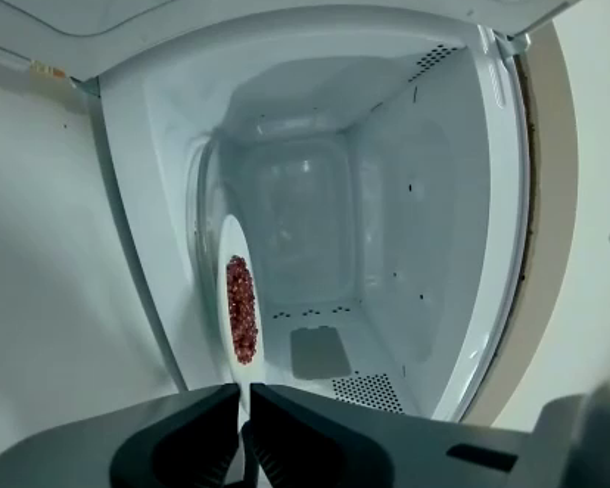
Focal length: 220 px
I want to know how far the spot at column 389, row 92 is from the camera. approx. 7.2 inches
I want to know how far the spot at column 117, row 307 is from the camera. approx. 3.6 inches
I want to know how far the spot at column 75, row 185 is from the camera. approx. 3.0 inches
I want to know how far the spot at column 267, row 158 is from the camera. approx. 12.7 inches
